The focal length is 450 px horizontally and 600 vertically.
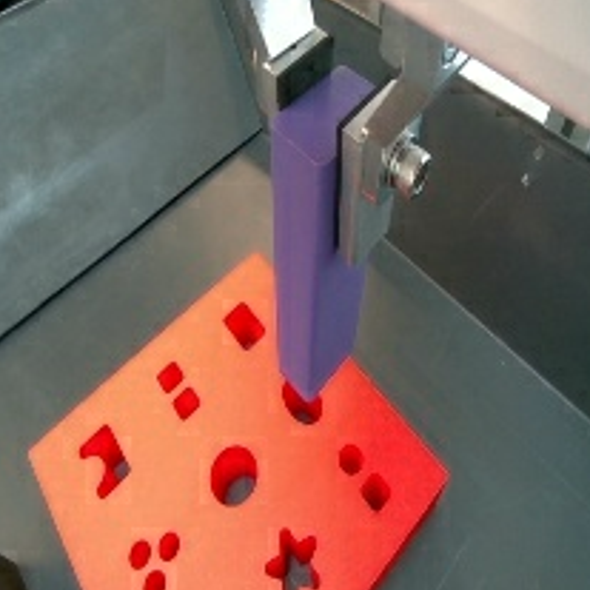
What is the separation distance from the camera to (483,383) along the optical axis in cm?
40.4

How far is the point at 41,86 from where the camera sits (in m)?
0.464

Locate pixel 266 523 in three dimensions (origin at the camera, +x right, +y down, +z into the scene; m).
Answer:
(-0.020, 0.120, 0.311)

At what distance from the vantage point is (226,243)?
0.500m

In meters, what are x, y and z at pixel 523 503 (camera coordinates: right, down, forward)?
(0.185, 0.127, 0.353)

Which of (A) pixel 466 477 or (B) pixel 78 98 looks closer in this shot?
(A) pixel 466 477

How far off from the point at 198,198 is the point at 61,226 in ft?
0.489

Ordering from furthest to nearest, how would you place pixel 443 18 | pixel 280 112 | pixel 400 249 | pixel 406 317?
pixel 400 249 → pixel 406 317 → pixel 280 112 → pixel 443 18

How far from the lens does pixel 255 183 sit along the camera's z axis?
543mm

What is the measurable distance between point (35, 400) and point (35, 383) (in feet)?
0.049

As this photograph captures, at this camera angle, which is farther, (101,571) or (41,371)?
(41,371)

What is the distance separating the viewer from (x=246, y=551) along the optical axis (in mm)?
302

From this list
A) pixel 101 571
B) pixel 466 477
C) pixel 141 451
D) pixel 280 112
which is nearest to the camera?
pixel 280 112

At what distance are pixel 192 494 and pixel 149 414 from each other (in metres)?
0.063

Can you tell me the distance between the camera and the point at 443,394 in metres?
0.401

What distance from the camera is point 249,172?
0.552 meters

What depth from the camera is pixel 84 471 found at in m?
0.336

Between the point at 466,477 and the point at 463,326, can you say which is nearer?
the point at 466,477

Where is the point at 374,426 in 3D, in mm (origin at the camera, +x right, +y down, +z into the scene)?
(61, 75, 339)

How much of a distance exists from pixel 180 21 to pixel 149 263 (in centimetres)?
22.5

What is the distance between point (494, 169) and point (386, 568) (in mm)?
261

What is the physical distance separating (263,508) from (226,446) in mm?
47

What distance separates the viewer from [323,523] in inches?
12.13
